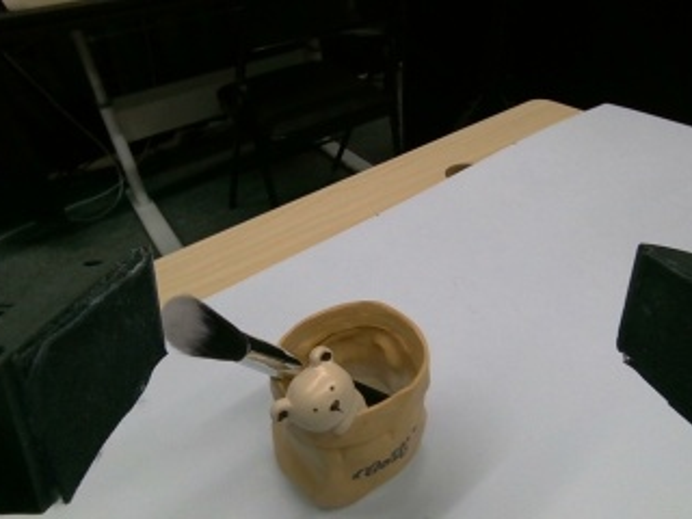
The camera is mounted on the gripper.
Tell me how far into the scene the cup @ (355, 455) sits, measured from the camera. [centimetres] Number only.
21.4
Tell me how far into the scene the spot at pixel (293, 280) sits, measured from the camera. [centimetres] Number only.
38.4
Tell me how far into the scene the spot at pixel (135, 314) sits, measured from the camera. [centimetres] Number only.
8.4
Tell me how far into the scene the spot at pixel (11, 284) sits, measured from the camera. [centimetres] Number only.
142.8
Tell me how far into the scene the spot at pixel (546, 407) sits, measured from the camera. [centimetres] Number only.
28.1
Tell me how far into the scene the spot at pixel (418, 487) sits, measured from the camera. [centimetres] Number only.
25.0
